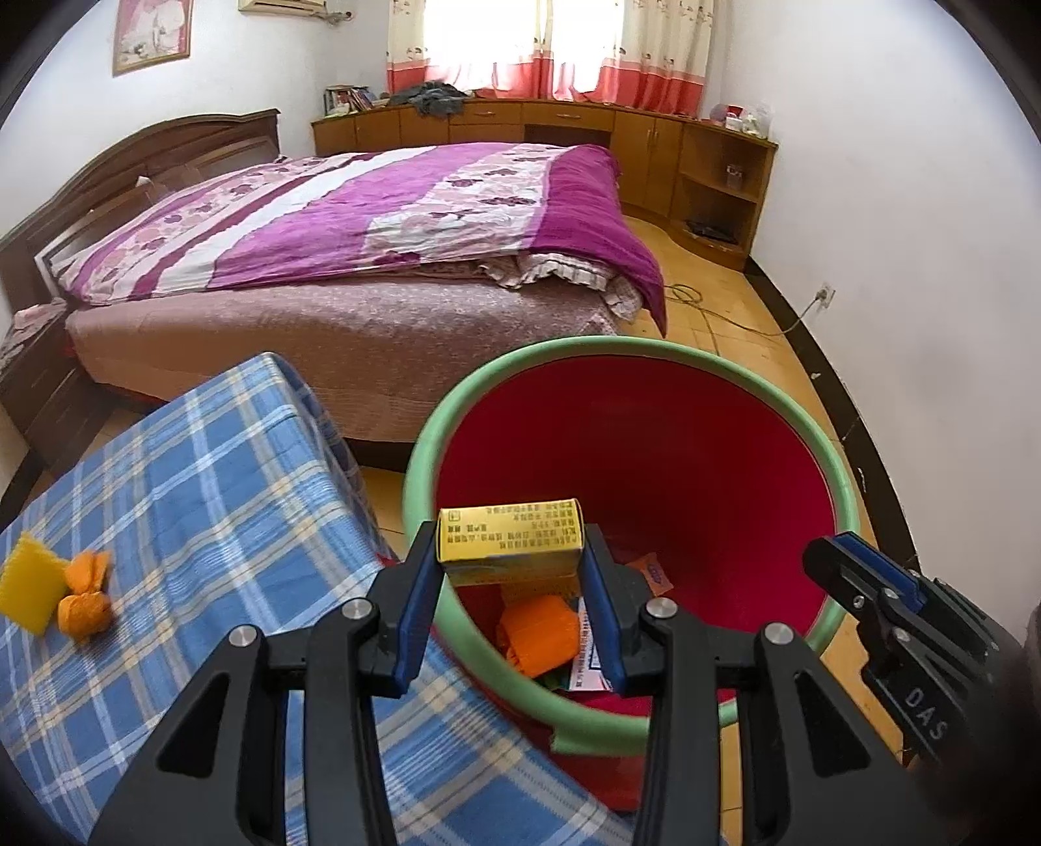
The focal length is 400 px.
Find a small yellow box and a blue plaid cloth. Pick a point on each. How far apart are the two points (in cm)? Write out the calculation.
Small yellow box: at (486, 545), depth ≈ 10.6 cm
Blue plaid cloth: at (229, 509), depth ≈ 19.8 cm
Difference in the image plane ≈ 17.0 cm
Depth difference = 19.8 − 10.6 = 9.2 cm
Straight-line distance = √(difference in the image plane² + depth difference²) = √(17.0² + 9.2²) = 19.3 cm
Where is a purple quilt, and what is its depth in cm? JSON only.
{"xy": [540, 215], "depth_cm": 56.1}
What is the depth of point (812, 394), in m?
1.183
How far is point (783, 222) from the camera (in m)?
1.396
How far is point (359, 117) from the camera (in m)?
2.166
